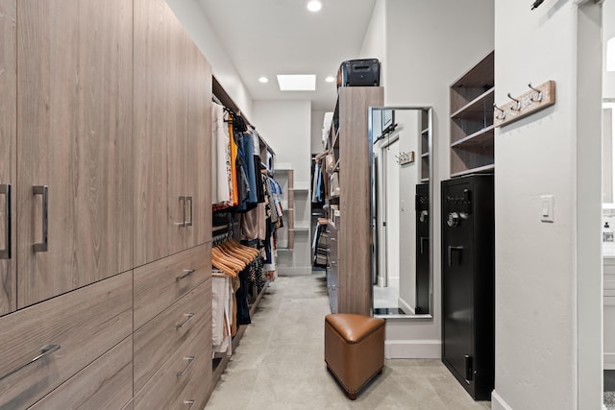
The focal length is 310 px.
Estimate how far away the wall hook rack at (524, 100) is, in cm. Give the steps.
Edge pixels: (493, 115), (556, 88)
Real span: about 32.1 cm
Apparent span = sqrt((556 - 493)^2 + (115 - 88)^2) = 69 px
Distance from the camera = focal length * real span / apparent span = 310 * 32.1 / 69 = 144.2 cm
